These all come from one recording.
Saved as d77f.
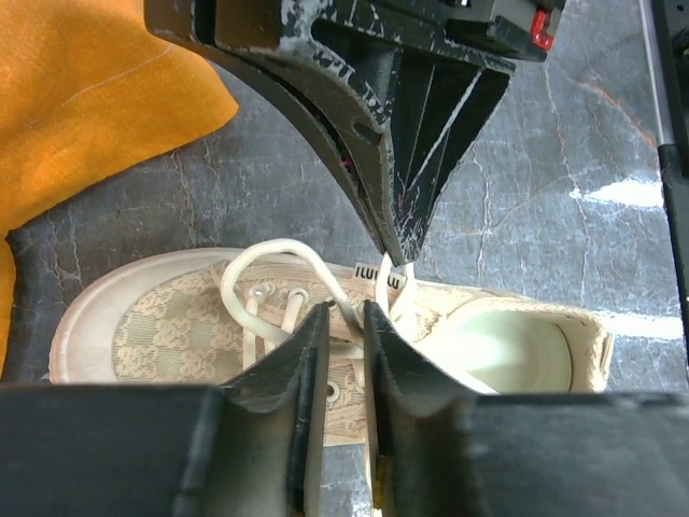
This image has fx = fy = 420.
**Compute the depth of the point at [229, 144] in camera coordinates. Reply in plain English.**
It's 25.9 cm away.

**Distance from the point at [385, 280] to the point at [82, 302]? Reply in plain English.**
My estimate is 12.9 cm.

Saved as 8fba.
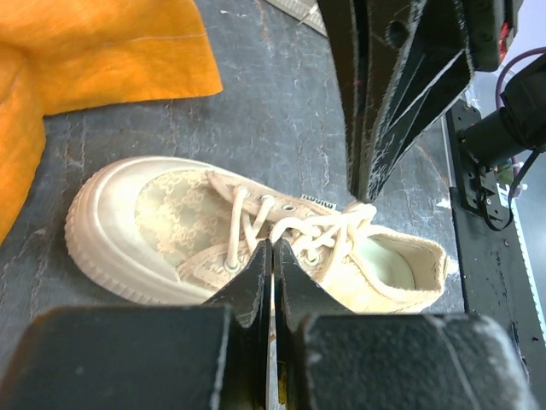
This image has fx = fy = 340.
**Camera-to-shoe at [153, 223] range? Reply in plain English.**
Approximately 18.7 cm.

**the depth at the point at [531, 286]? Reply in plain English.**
Roughly 40.5 cm from the viewpoint.

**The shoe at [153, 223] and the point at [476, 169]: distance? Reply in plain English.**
About 42.4 cm, straight-line.

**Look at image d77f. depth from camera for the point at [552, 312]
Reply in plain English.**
Somewhere near 18.1 cm.

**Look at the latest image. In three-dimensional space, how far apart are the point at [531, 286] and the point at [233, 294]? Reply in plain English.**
About 45.8 cm, straight-line.

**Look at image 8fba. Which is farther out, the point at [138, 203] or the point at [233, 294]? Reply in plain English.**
Looks like the point at [138, 203].

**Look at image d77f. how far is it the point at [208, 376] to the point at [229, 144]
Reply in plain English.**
14.2 cm

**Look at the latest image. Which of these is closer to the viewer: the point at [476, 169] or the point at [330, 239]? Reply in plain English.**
The point at [330, 239] is closer to the camera.

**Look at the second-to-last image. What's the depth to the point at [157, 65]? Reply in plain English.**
Depth: 19.8 cm.

